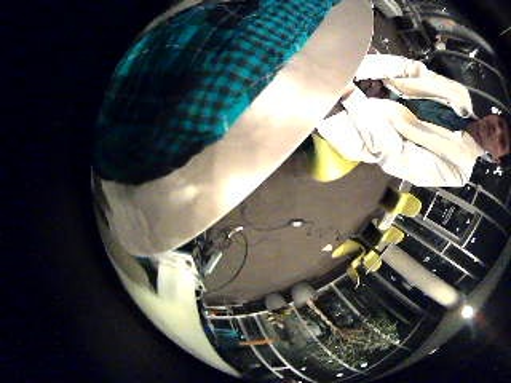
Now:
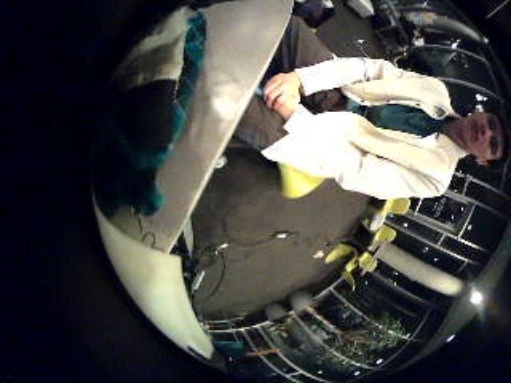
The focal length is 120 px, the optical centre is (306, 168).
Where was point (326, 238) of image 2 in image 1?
[337, 232]
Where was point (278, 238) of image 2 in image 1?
[293, 226]
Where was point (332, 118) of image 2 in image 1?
[380, 105]
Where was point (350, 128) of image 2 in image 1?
[394, 115]
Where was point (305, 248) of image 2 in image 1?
[316, 239]
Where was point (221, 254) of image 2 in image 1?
[235, 237]
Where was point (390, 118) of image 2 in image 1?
[426, 112]
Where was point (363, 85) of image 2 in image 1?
[403, 80]
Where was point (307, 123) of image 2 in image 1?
[361, 104]
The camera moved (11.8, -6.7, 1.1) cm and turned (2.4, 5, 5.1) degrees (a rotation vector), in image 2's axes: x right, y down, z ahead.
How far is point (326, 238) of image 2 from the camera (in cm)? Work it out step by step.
Match in image 1: (337, 232)
Lens distortion: too large to triangulate
Depth: about 174.1 cm
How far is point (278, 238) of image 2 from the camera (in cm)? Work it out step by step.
Match in image 1: (293, 226)
Lens distortion: too large to triangulate
Depth: about 116.7 cm
